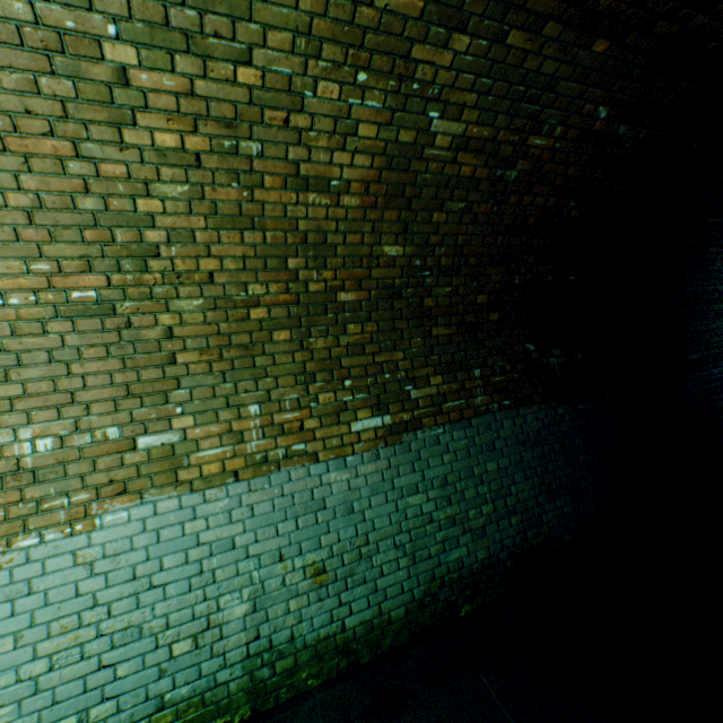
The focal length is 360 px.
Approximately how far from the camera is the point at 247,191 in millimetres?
2445

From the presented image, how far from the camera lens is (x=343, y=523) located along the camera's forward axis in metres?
2.95

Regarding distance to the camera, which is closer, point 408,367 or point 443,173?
point 443,173

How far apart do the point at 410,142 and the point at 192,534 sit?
3.22m

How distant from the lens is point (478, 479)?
3486mm

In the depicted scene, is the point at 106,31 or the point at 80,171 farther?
the point at 80,171

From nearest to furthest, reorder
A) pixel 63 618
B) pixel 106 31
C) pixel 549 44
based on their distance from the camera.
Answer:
pixel 106 31
pixel 63 618
pixel 549 44

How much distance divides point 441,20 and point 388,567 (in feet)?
12.6

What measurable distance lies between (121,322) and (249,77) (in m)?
1.72

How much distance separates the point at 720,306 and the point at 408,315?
543cm

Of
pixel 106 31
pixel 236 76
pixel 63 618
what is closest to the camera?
pixel 106 31

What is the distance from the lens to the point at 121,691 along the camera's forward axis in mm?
2266

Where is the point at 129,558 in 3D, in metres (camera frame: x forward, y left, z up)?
(2.39, 1.54, -1.30)

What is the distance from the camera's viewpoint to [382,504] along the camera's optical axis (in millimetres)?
3094

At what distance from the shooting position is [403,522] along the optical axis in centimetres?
314

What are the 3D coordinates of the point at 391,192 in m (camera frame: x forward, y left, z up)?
(2.83, -0.23, 1.32)

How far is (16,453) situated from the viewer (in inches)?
88.6

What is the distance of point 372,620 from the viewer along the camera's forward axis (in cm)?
290

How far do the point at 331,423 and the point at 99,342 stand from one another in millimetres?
1739

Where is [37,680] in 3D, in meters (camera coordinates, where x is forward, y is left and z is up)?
(2.14, 1.91, -1.89)

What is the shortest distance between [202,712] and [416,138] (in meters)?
4.22

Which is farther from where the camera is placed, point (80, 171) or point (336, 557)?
point (336, 557)

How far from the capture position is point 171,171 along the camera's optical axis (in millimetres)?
2219
